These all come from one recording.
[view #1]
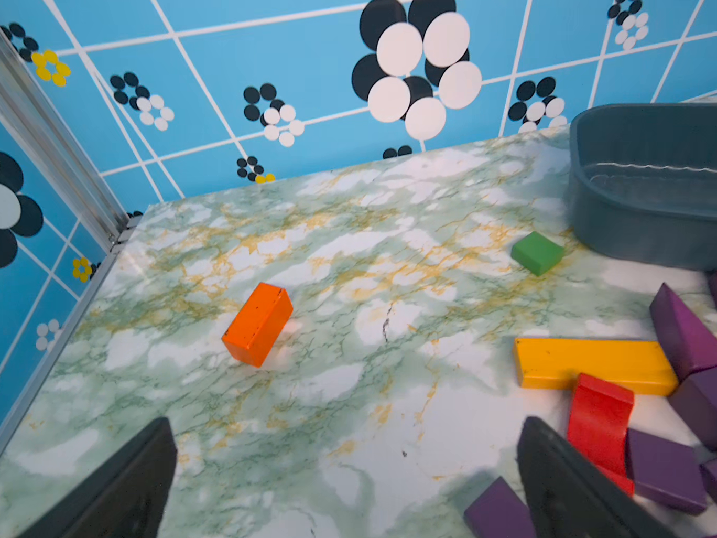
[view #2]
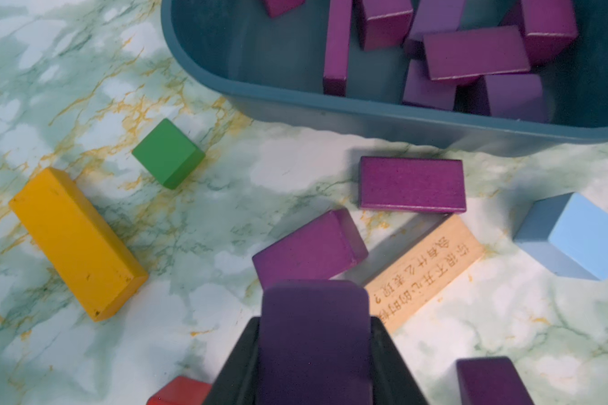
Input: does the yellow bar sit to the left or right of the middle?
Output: Left.
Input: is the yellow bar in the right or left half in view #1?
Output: Right.
